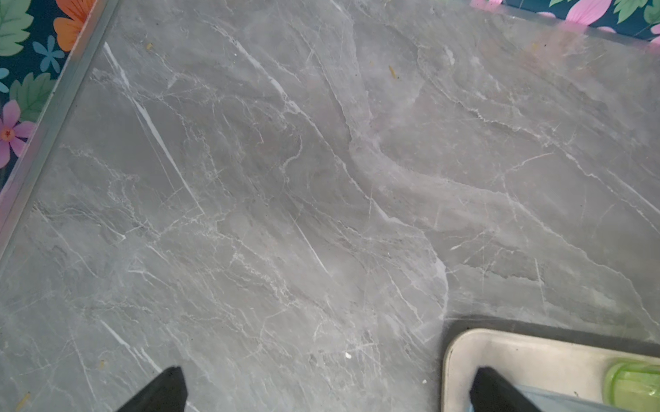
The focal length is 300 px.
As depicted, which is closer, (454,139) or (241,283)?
(241,283)

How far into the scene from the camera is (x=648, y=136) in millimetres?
348

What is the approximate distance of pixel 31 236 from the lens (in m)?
0.260

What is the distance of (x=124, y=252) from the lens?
10.34 inches

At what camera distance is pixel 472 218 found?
0.301 meters

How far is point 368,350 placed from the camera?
258 mm

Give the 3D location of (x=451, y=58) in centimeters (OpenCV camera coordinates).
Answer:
(14.3, -16.2, 35.4)

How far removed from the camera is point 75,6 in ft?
1.202

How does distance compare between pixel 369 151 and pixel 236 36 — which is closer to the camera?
pixel 369 151

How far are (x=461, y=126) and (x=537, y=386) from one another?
24.6 centimetres

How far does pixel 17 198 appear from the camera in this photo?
0.282 meters

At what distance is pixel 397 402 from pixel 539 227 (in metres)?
0.216

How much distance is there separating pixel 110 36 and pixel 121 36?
0.011 metres

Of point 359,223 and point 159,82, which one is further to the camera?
point 159,82

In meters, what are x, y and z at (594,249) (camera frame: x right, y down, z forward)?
(0.272, 0.042, 0.303)

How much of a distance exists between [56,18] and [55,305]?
30.6 centimetres

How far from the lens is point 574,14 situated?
40.2 centimetres

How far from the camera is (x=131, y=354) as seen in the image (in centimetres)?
24.1

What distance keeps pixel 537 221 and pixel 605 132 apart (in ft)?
0.473

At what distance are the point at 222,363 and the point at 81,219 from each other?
0.175m

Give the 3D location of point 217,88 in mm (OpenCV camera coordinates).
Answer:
(-117, -114, 315)
